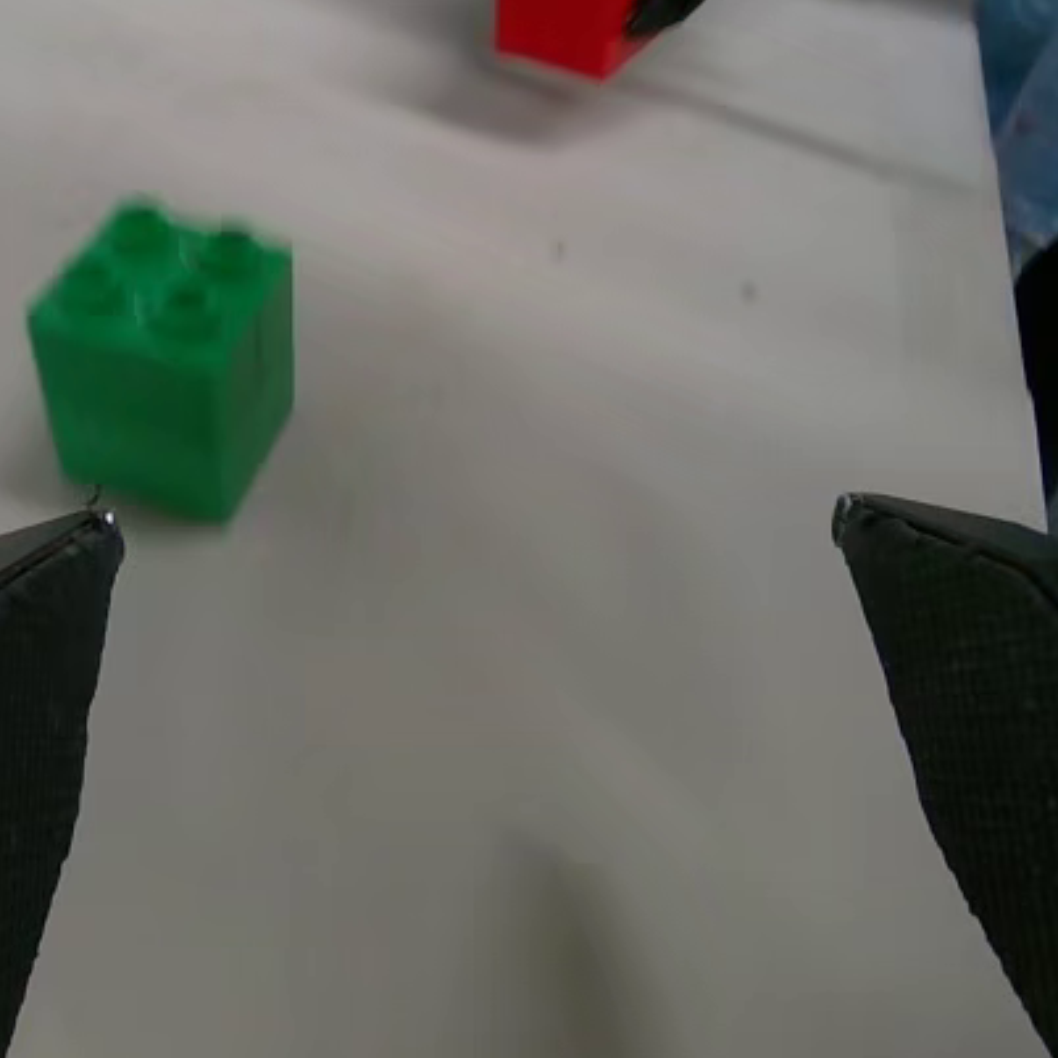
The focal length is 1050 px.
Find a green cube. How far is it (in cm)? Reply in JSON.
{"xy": [161, 361], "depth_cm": 15.9}
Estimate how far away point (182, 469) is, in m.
0.176
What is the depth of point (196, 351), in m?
0.159
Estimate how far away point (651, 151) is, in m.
0.285
